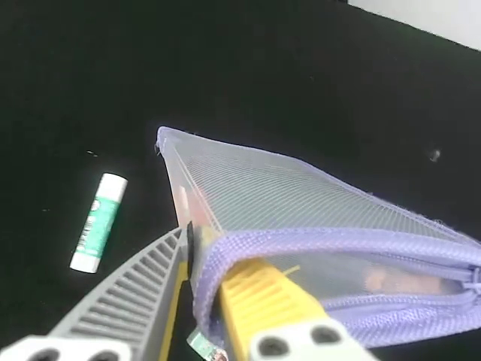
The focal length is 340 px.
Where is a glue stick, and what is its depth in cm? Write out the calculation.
Location: (87, 255)
Endpoints: (81, 271), (116, 175)
Size in the image = √((116 − 81)² + (271 − 175)²) = 102 px
True size ≈ 8.4 cm
Depth = focal length × true size / size in the image = 340 × 8.4 / 102 = 28.0 cm
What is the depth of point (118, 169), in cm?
31.1
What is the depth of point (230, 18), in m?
0.368
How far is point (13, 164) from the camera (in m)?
0.288
